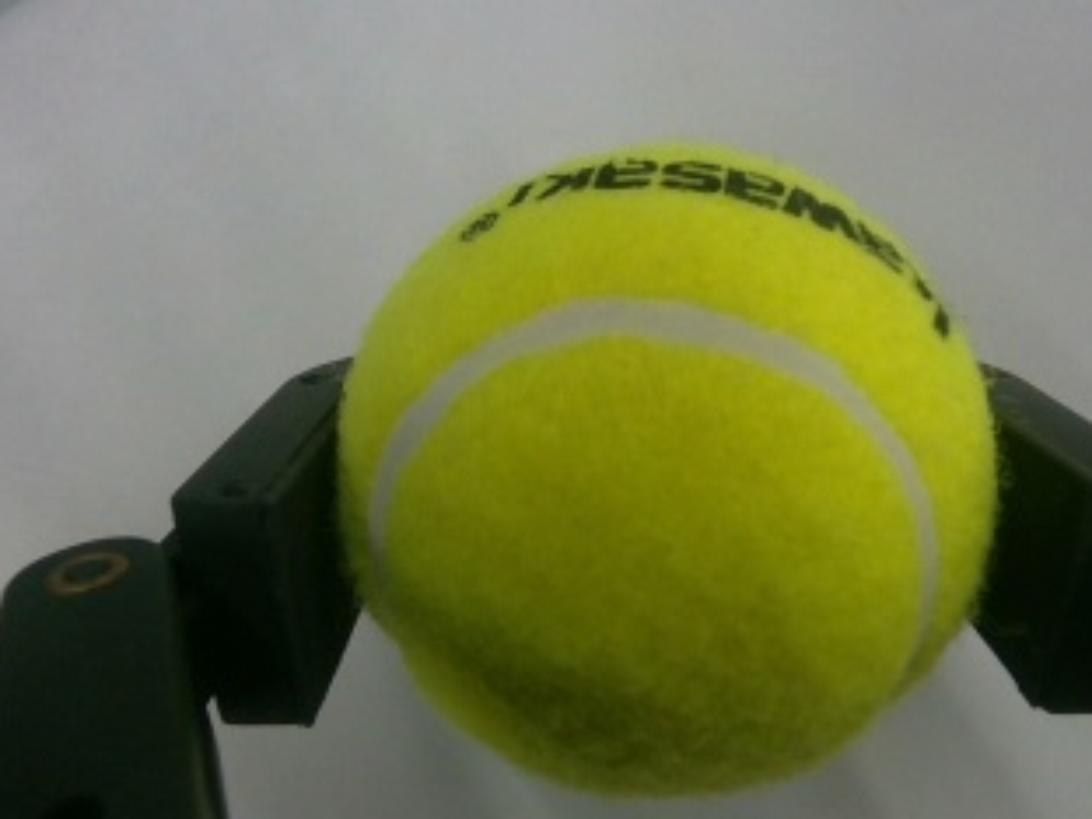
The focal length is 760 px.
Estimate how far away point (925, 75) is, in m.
0.133
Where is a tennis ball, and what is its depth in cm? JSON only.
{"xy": [666, 428], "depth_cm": 6.3}
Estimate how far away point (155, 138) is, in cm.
14.5
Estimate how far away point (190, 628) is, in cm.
7.3
